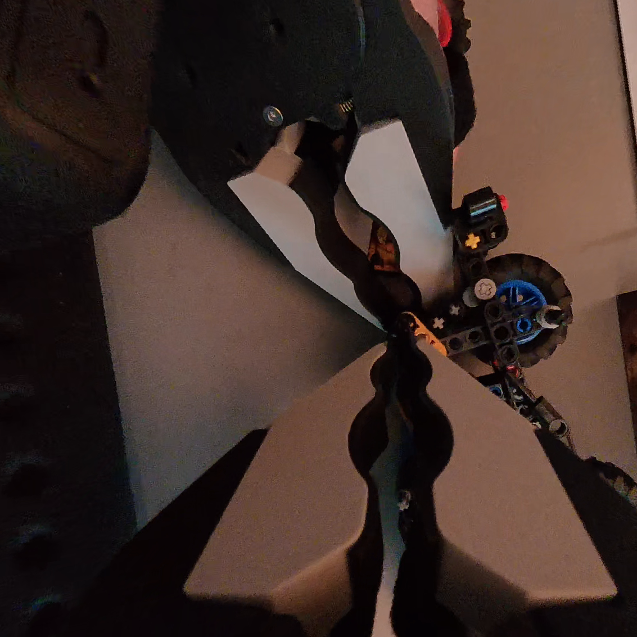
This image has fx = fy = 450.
1. what is distance of the spot at pixel (262, 445) to the camera
[m]
Estimated at 0.091 m.
2. What is the depth value of the spot at pixel (550, 519)? [m]
0.065 m, roughly.
3. Checking: how far is the spot at pixel (14, 540) from the spot at pixel (213, 303)? [m]
Around 0.100 m.
4. Answer this for the image: the spot at pixel (574, 377) closer to the camera than the spot at pixel (364, 511)? Write 1 for yes and 0 for no.
0
5. Depth of the spot at pixel (14, 540) from the viewer? [m]
Depth: 0.145 m.
6. How far is the spot at pixel (574, 377) to the spot at pixel (550, 519)? [m]
Approximately 0.225 m.
